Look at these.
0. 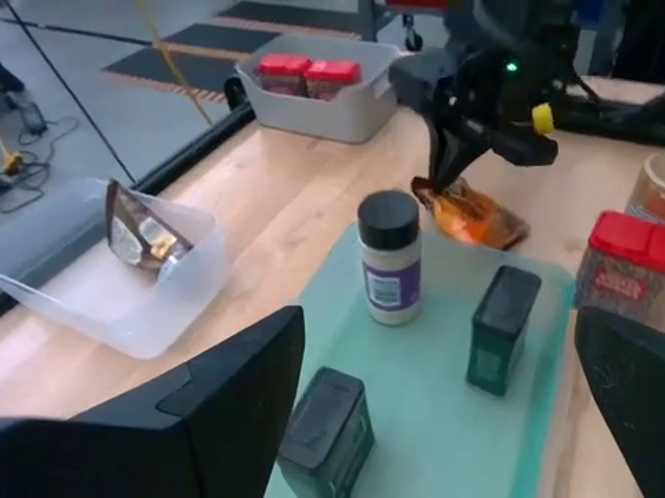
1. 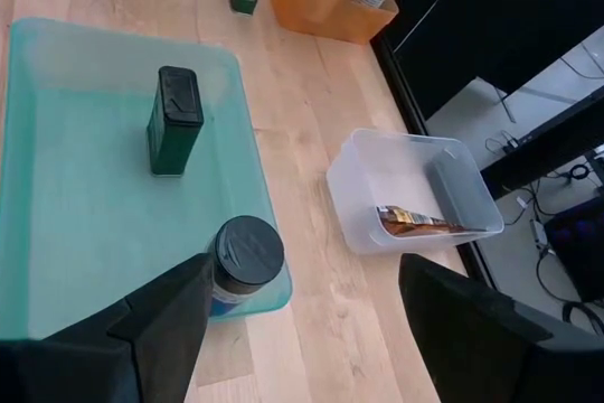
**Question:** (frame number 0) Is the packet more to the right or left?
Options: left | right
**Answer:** right

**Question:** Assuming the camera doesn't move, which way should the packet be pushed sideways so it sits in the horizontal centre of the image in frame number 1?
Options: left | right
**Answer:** left

